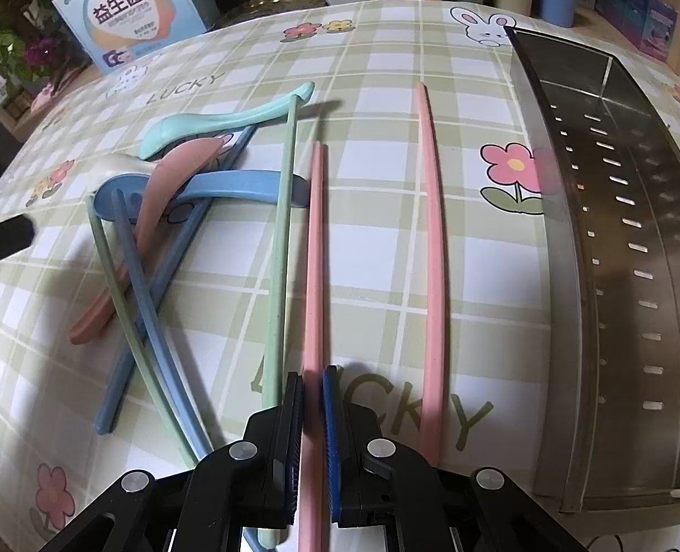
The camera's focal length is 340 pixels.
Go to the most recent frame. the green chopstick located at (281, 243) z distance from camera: 15 cm
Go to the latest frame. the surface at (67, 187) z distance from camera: 25 cm
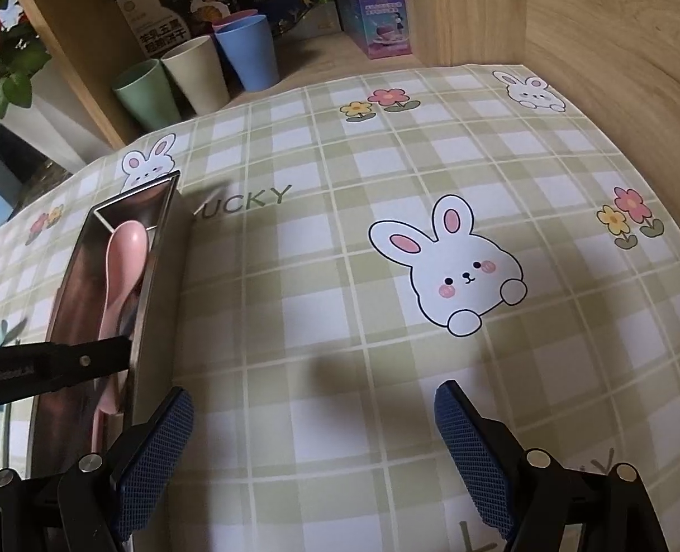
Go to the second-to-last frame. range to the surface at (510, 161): 17 cm
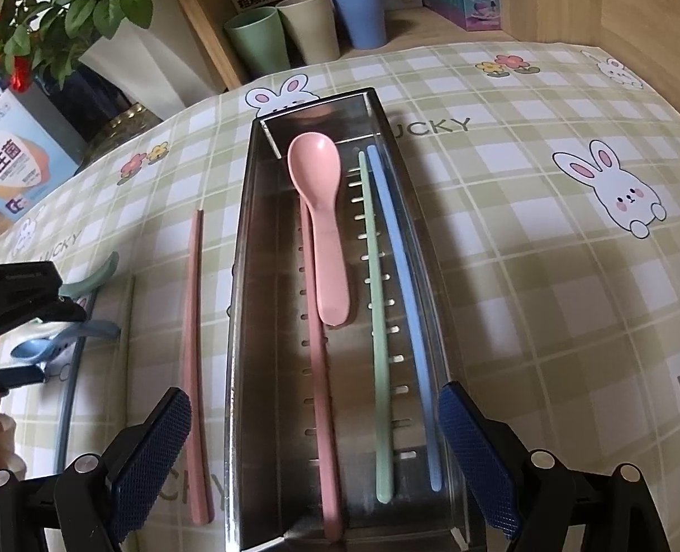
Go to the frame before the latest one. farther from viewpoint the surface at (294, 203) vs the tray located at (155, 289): the surface at (294, 203)
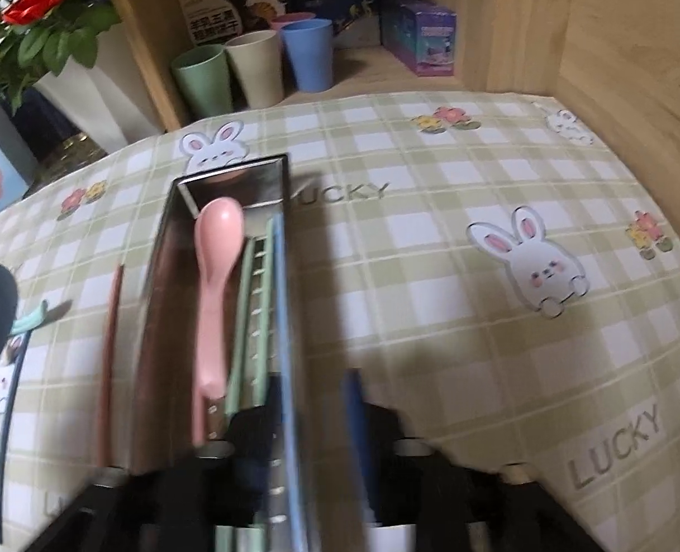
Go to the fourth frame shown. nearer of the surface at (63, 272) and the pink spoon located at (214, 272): the pink spoon located at (214, 272)
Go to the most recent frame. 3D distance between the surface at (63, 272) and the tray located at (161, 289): 17 cm
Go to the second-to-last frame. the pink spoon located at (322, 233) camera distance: 19 cm
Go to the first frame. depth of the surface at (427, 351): 13 cm
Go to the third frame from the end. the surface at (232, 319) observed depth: 20 cm
